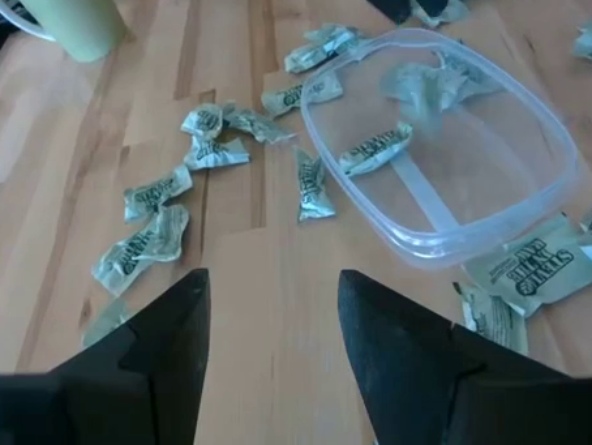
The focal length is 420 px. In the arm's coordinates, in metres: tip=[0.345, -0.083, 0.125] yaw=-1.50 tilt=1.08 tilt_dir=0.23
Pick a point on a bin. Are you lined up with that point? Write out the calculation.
Bin: pixel (547, 120)
Spot straight below the gripper: (333, 412)
Gap right in the picture ~ 0.143 m
Gap up in the picture ~ 0.138 m
Picture right, in the arm's axes = (cos(yaw), sin(yaw)) = (cos(-1.50), sin(-1.50)) = (0.071, -0.997)
Picture up, in the arm's axes = (-sin(yaw), cos(yaw)) = (0.997, 0.071)
Move = gap right * picture right + gap up * picture up = 0.143 * (0.071, -0.997) + 0.138 * (0.997, 0.071) = (0.148, -0.133) m
New position = tip + move = (0.345, -0.083) + (0.148, -0.133) = (0.493, -0.216) m
Distance to move = sqrt(0.148**2 + (-0.133)**2) = 0.199 m
Lined up (within 0.02 m)? 0.199 >= 0.02, so no
